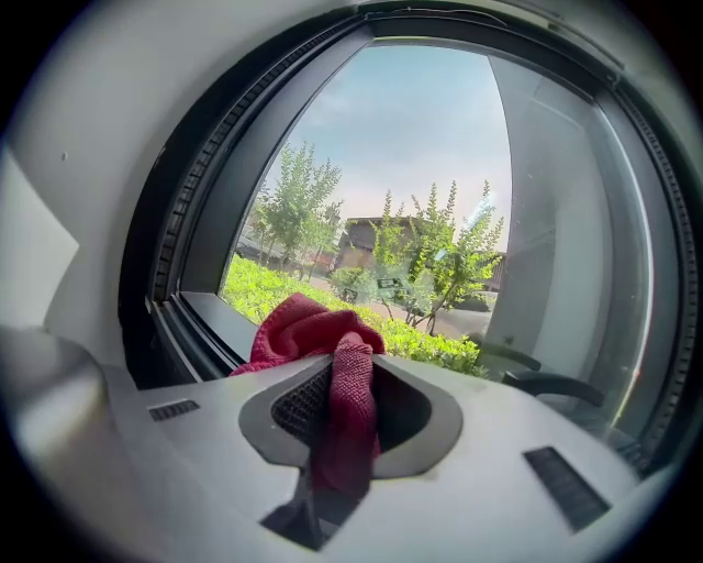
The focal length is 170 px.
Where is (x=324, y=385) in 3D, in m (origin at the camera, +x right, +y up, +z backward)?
(-0.018, -0.064, -0.086)

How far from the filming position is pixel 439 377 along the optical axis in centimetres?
6.7

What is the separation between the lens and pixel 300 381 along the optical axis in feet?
0.223

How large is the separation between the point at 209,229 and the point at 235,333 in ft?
0.420

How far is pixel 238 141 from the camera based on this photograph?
5.55 inches

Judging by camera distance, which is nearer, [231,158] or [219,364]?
[219,364]

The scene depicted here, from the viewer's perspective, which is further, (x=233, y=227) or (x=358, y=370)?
(x=233, y=227)

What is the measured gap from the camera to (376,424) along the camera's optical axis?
0.244ft

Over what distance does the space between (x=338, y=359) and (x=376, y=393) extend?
0.098 feet

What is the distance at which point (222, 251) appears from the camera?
0.181m

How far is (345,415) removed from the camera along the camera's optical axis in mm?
73

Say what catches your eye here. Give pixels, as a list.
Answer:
- cloth (313, 330)

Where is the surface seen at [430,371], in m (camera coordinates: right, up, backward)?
(0.039, -0.049, -0.075)

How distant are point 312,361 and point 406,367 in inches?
2.07

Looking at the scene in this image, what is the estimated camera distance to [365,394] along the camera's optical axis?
78 mm

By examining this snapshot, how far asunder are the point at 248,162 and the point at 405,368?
0.270m

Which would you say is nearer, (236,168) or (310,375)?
(310,375)

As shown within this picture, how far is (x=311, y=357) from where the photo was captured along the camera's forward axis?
0.309ft
